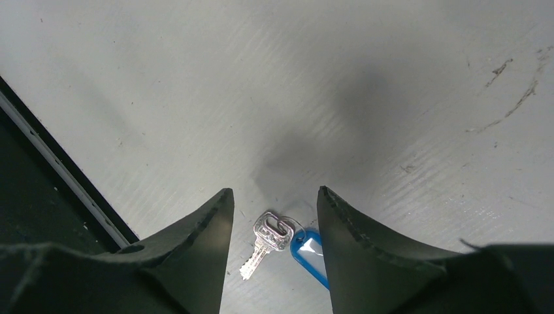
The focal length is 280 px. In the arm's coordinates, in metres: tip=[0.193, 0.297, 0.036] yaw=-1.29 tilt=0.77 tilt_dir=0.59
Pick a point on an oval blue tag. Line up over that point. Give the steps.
Oval blue tag: pixel (309, 250)
Spot straight below the gripper: (286, 183)
Offset right in the picture ≈ 0.015 m
Offset up in the picture ≈ -0.042 m
Picture right, in the arm's axes = (cos(yaw), sin(yaw)) = (cos(-1.29), sin(-1.29)) = (0.277, -0.961)
Picture up, in the arm's axes = (-sin(yaw), cos(yaw)) = (0.961, 0.277)
Move = offset right * picture right + offset up * picture up = 0.015 * (0.277, -0.961) + (-0.042) * (0.961, 0.277) = (-0.036, -0.026) m
New position = tip + move = (0.193, 0.297) + (-0.036, -0.026) = (0.157, 0.271) m
Distance to move = sqrt((-0.036)^2 + (-0.026)^2) = 0.044 m
Already lined up (within 0.02 m)? 0.044 >= 0.02, so no
